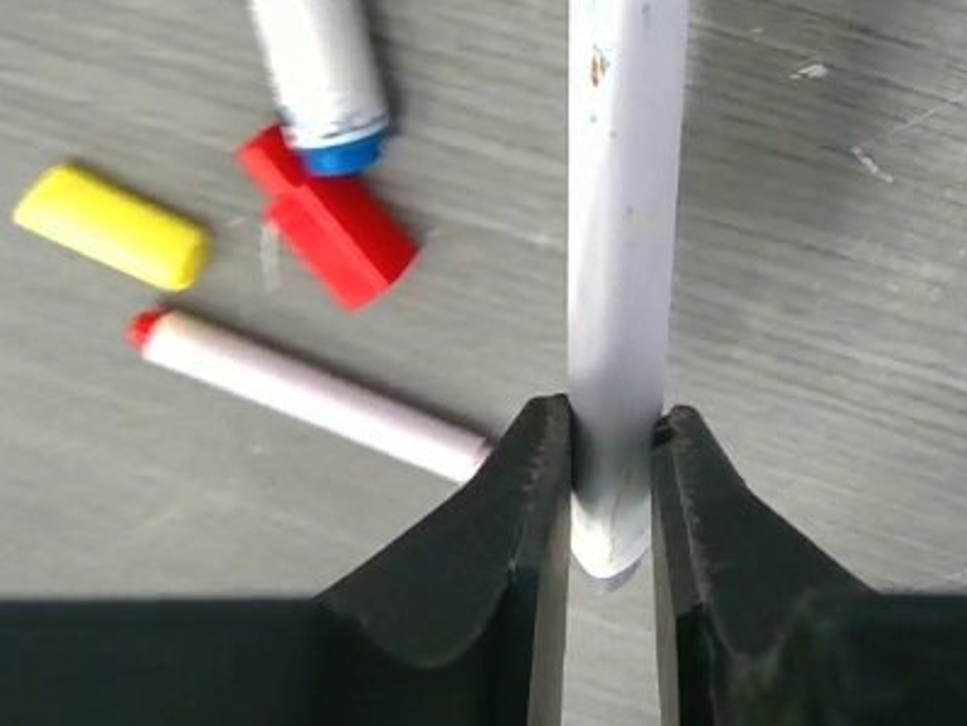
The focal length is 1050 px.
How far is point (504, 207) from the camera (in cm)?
18.2
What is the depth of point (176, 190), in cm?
19.3
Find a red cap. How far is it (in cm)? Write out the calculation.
Location: (329, 219)
Edge pixels: (257, 136), (387, 287)
Size in pixels = sqrt((387 - 257)^2 + (287 - 136)^2) = 199 px
True size ≈ 3.3 cm
Distance from the camera = focal length * true size / size in pixels = 1050 * 3.3 / 199 = 17.4 cm
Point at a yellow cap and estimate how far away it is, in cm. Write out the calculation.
Location: (78, 210)
Edge pixels: (31, 188), (197, 269)
Size in pixels = sqrt((197 - 31)^2 + (269 - 188)^2) = 185 px
True size ≈ 3.3 cm
Distance from the camera = focal length * true size / size in pixels = 1050 * 3.3 / 185 = 18.7 cm
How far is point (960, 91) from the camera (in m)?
0.158
